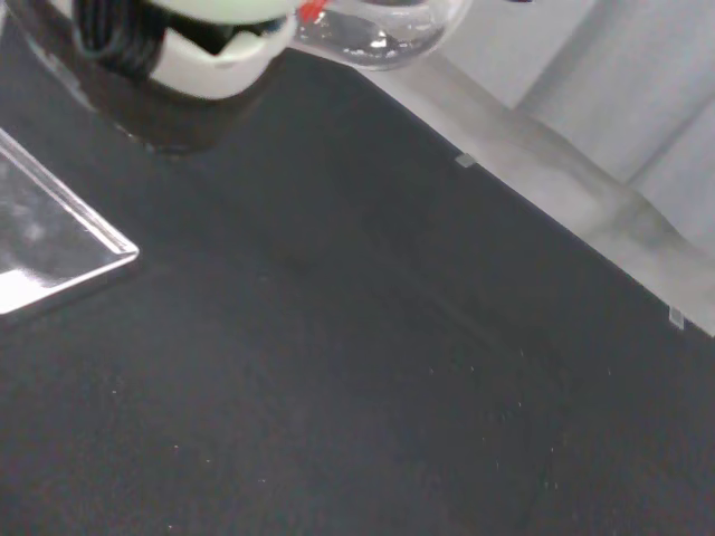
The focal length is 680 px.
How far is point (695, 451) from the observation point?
0.550 m

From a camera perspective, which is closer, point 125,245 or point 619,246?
point 125,245

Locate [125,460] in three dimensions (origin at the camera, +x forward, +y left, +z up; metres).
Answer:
(0.305, 0.104, -0.085)

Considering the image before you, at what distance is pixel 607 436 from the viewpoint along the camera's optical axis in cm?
50.5

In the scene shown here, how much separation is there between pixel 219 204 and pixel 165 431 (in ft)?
0.659

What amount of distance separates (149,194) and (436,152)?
0.387 meters

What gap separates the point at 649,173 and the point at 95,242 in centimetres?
73.3

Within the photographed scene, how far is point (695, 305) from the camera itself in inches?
35.95

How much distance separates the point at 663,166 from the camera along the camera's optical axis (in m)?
0.884

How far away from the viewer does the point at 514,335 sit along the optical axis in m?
0.547

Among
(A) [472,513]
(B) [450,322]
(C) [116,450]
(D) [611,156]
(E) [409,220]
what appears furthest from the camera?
(D) [611,156]

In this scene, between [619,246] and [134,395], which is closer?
[134,395]

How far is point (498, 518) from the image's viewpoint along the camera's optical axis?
15.31 inches

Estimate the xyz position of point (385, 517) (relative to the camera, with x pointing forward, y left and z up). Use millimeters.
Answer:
(351, -13, -127)

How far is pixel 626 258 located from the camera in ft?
3.098

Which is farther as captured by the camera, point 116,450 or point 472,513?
point 472,513

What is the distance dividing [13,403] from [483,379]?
0.301m

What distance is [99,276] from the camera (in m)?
0.378

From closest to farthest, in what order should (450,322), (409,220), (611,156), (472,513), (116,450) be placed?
1. (116,450)
2. (472,513)
3. (450,322)
4. (409,220)
5. (611,156)

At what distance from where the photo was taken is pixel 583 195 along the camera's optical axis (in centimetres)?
94.8

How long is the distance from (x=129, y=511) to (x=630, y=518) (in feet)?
1.052

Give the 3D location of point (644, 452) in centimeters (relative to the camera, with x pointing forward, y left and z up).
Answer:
(51.2, -21.1, -13.7)

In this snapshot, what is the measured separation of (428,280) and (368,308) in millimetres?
86
